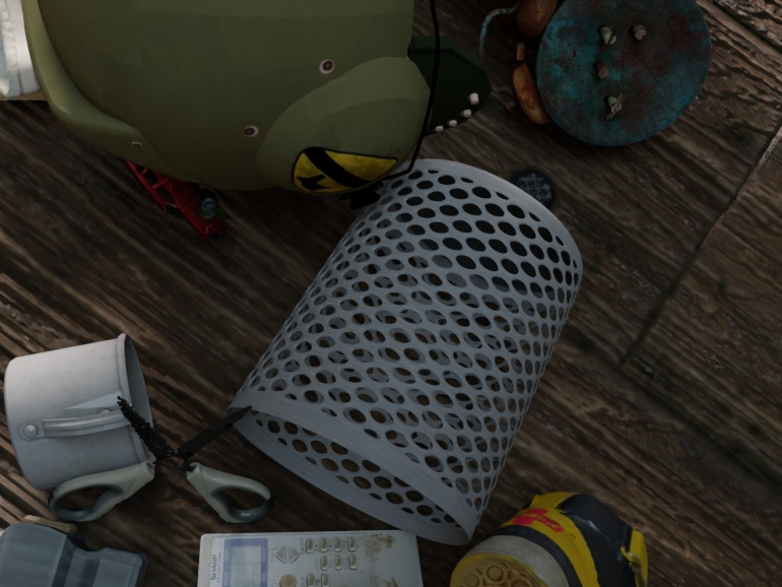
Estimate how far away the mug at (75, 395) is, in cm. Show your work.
Edges: (8, 431), (148, 395)
True span ≈ 8.3 cm
Span in the image = √((148 - 8)² + (431 - 395)²) = 145 px
Focal length ≈ 930 px
Depth = focal length × true span / span in the image = 930 × 8.3 / 145 = 53.2 cm
